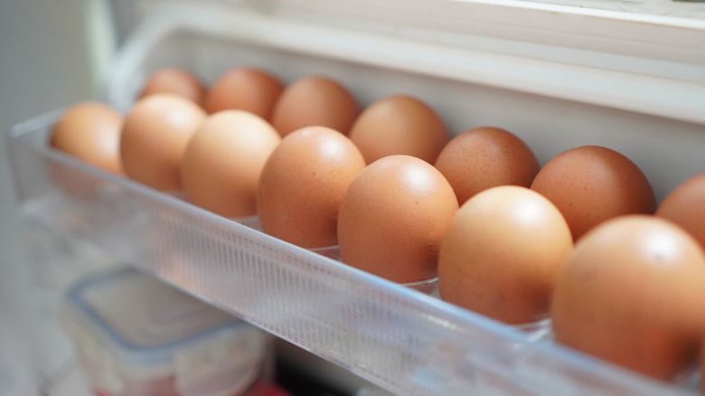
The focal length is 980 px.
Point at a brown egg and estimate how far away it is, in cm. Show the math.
Location: (503, 254)
Edges: (473, 310), (538, 193)
Apparent span = √((538 − 473)² + (310 − 193)²) = 134 px
Physical span ≈ 4.5 cm
Depth = focal length × physical span ÷ apparent span = 980 × 4.5 ÷ 134 = 32.9 cm
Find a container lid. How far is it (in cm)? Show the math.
Location: (145, 314)
Edges: (69, 296), (244, 323)
Apparent span = √((244 − 69)² + (323 − 296)²) = 177 px
Physical span ≈ 9.6 cm
Depth = focal length × physical span ÷ apparent span = 980 × 9.6 ÷ 177 = 53.2 cm
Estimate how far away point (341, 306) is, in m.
0.357
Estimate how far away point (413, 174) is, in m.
0.359
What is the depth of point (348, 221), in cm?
36.2
